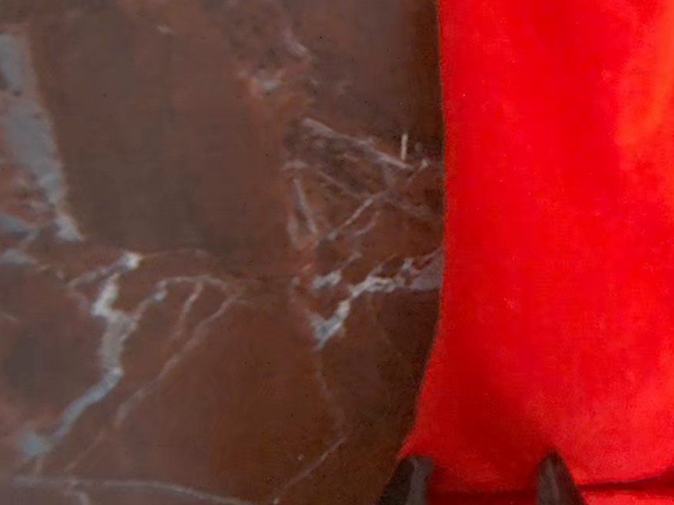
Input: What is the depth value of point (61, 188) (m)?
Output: Approximately 0.097 m
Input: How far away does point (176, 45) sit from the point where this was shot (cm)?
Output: Approximately 9.3 cm
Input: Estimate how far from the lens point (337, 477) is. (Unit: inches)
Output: Approximately 4.1 in
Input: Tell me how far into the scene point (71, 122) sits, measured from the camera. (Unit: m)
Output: Approximately 0.096 m
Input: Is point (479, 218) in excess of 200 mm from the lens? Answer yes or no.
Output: No
